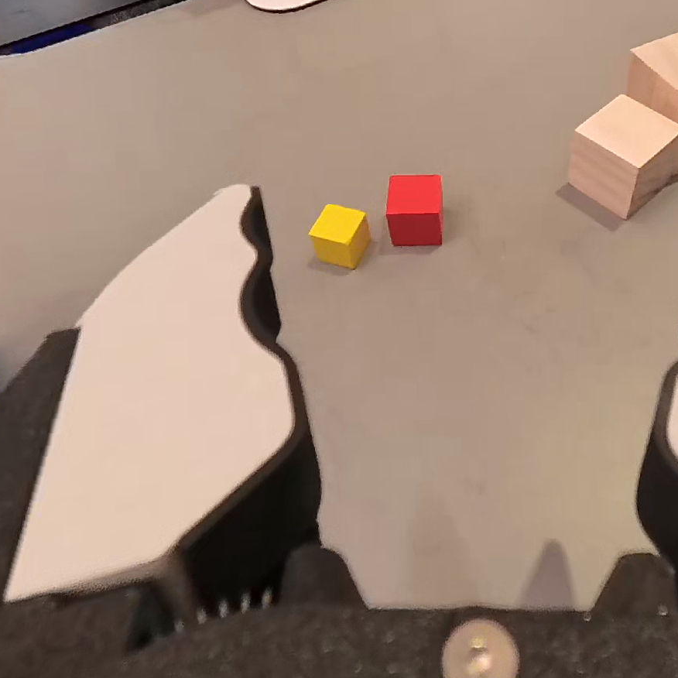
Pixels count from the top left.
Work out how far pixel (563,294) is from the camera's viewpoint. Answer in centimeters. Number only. 27.4
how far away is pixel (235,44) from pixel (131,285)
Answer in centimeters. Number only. 37.0
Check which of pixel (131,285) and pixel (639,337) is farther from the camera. pixel (639,337)
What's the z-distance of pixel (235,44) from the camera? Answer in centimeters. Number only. 41.8
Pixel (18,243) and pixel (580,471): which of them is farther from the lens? pixel (18,243)
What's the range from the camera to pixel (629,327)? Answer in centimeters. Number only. 25.9
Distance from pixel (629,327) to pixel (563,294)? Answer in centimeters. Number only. 3.3
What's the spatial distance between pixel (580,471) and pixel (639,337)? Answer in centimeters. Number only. 6.6
